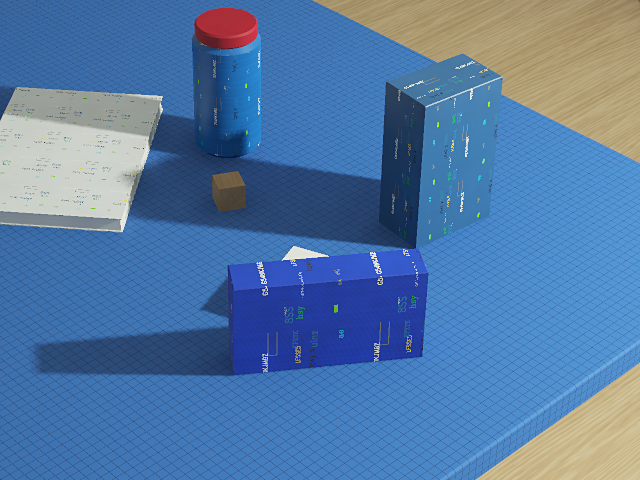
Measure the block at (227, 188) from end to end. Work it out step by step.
Actual size ~ 3.6 cm
Endpoints: (225, 173), (231, 209)
Size in pixels = sqrt((231 - 225)**2 + (209 - 173)**2) = 36 px
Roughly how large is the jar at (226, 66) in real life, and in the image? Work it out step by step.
Actual size ~ 15.4 cm
Endpoints: (226, 8), (226, 157)
Size in pixels = 157 - 8 = 149 px
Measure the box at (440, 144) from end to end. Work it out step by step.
Actual size ~ 17.5 cm
Endpoints: (436, 239), (445, 60)
Size in pixels = sqrt((445 - 436)**2 + (239 - 60)**2) = 179 px
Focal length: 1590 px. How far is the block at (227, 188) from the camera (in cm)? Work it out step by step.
Distance from the camera = focal length * actual size / size in pixels = 1590 * 3.6 / 36 = 159.0 cm
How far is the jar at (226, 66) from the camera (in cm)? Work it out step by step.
Distance from the camera = focal length * actual size / size in pixels = 1590 * 15.4 / 149 = 164.3 cm
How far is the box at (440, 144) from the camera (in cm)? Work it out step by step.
Distance from the camera = focal length * actual size / size in pixels = 1590 * 17.5 / 179 = 155.4 cm
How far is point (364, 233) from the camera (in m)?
1.562
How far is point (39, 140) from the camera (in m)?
1.659
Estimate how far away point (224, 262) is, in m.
1.518
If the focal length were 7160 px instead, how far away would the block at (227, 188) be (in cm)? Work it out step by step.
Distance from the camera = focal length * actual size / size in pixels = 7160 * 3.6 / 36 = 716.0 cm
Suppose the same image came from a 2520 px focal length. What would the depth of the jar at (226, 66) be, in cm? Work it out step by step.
Distance from the camera = focal length * actual size / size in pixels = 2520 * 15.4 / 149 = 260.5 cm
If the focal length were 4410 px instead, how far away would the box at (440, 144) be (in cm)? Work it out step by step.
Distance from the camera = focal length * actual size / size in pixels = 4410 * 17.5 / 179 = 431.1 cm
